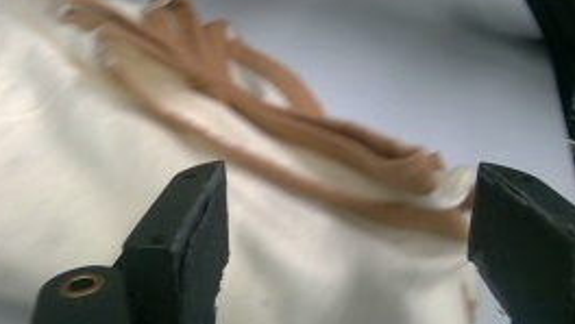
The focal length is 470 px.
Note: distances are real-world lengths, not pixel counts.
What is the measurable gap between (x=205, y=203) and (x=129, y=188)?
50mm

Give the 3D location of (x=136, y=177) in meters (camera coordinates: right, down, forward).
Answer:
(-0.040, 0.004, 0.129)

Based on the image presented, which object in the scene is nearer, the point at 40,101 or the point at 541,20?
the point at 40,101

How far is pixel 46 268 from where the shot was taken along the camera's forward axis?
118 mm

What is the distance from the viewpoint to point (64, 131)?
5.71 inches

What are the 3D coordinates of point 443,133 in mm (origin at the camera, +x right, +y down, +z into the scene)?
(71, -13, 212)

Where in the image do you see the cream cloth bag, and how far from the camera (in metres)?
(66,177), 0.134 metres

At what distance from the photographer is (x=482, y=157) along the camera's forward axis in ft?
0.68

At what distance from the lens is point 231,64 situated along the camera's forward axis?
0.686 ft

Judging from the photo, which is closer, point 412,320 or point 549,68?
point 412,320

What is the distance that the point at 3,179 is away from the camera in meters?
0.13

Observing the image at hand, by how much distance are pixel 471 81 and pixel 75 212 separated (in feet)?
0.65

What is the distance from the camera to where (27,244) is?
0.391 feet

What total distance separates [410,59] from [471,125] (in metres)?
0.05

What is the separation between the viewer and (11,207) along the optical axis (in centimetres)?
12.4

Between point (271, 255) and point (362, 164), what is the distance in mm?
42

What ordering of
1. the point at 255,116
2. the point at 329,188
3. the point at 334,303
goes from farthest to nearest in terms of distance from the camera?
the point at 255,116
the point at 329,188
the point at 334,303

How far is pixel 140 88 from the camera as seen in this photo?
6.24 inches
